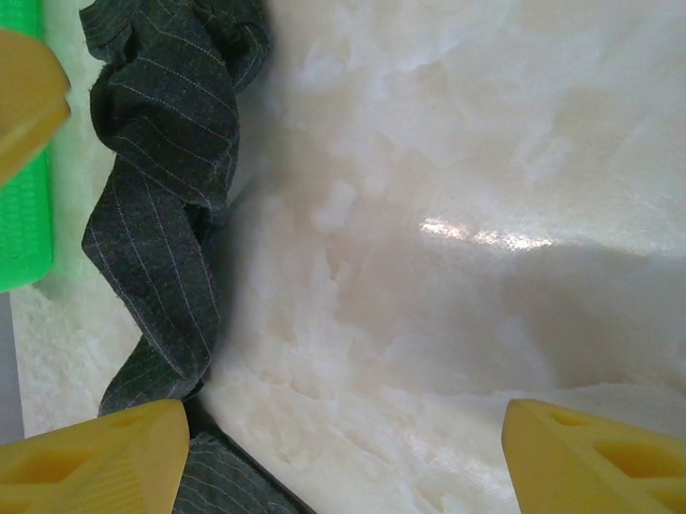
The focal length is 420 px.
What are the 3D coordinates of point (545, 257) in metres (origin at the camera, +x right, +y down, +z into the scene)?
(0.062, -0.001, 0.128)

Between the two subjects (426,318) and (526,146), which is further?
(426,318)

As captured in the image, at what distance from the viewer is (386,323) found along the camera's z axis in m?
0.168

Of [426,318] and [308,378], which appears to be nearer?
[426,318]

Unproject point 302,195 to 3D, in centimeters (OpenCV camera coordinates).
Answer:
(-1.8, -2.9, 18.7)

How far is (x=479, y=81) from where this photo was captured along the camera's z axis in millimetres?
133

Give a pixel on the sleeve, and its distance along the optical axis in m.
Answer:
(160, 215), 0.166 m

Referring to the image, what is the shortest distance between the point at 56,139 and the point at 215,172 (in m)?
0.283

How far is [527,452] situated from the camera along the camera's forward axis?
8.4 cm

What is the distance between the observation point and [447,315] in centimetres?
15.1

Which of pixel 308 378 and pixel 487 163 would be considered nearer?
pixel 487 163

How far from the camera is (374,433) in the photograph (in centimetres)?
18.0

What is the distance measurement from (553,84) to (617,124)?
21mm

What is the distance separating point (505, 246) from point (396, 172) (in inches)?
1.89

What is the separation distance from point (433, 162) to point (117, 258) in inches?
4.92

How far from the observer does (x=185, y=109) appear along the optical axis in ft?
0.517

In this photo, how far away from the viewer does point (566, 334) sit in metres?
0.127

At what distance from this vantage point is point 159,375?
0.217 m
